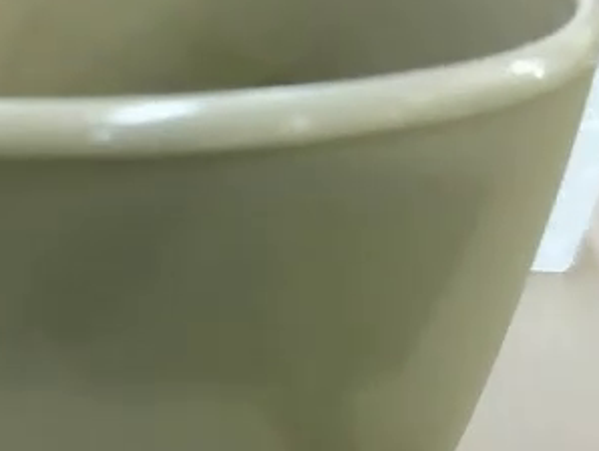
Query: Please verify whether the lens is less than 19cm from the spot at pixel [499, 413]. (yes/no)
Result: no
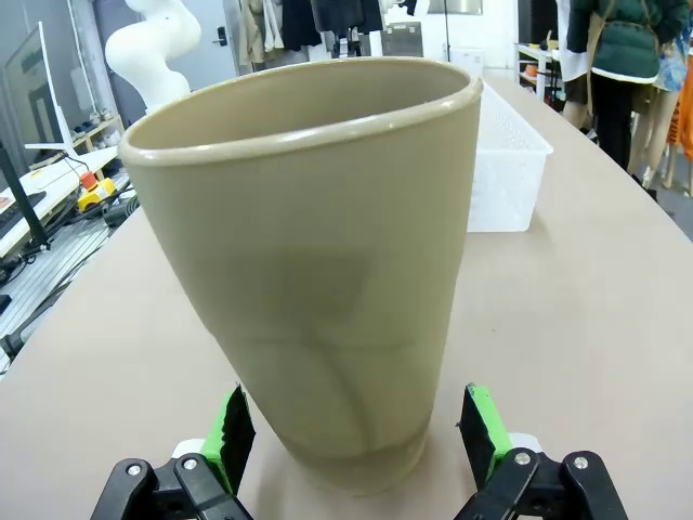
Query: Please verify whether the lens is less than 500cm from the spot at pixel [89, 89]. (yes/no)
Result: yes
